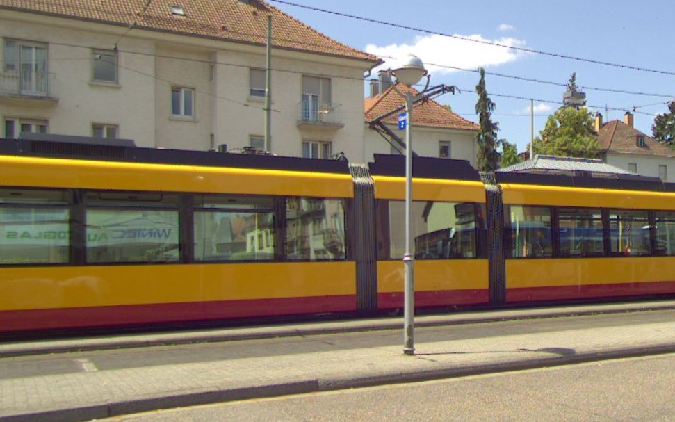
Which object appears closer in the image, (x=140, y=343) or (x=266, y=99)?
(x=140, y=343)

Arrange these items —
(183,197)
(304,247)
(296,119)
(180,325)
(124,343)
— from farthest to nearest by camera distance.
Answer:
1. (296,119)
2. (304,247)
3. (183,197)
4. (180,325)
5. (124,343)

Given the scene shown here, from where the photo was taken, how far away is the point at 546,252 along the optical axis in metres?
16.4

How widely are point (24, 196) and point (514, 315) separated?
917 cm

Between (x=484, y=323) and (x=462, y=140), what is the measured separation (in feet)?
135

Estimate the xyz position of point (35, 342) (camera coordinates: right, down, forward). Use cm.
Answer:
(-433, 183, 1030)

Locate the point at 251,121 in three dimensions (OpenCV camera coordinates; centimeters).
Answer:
(-375, -384, 3125)

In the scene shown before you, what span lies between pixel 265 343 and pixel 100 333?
9.02ft

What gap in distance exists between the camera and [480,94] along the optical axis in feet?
165

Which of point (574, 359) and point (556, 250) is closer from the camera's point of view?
point (574, 359)

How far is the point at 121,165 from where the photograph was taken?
1231 centimetres

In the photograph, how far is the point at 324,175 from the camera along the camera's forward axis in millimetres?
13981

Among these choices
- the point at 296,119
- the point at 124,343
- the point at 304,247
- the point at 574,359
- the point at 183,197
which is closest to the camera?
the point at 574,359

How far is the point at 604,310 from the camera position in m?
14.3

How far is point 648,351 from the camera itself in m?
8.95

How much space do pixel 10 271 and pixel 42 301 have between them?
0.67 meters

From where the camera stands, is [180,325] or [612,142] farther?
[612,142]

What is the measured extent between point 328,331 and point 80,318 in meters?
4.14

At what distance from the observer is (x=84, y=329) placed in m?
11.8

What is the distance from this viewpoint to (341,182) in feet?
46.3

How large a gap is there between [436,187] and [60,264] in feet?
25.2

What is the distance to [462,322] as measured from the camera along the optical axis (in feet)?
40.8

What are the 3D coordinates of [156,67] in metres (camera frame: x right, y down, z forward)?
(-7.61, -5.84, 30.17)
